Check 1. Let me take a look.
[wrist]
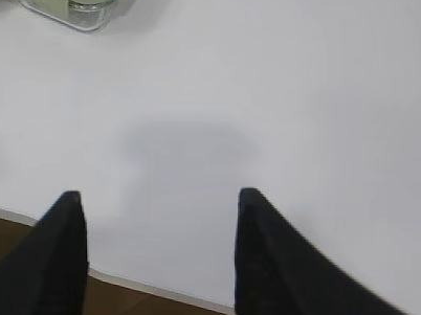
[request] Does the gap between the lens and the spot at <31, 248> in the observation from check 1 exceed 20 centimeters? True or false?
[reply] False.
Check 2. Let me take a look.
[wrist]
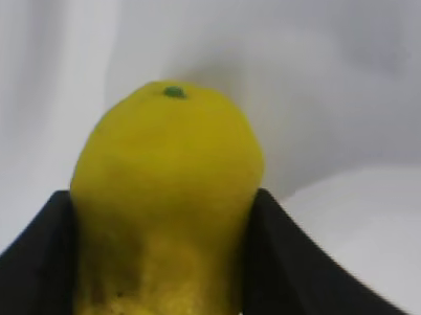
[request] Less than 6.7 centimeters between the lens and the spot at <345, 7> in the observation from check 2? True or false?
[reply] False.
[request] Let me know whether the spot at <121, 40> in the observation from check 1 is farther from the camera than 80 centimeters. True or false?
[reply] False.
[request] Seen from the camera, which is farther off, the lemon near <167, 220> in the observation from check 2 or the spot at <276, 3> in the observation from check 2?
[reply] The spot at <276, 3> in the observation from check 2.
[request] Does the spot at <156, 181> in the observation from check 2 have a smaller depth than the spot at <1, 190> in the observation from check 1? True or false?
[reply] True.
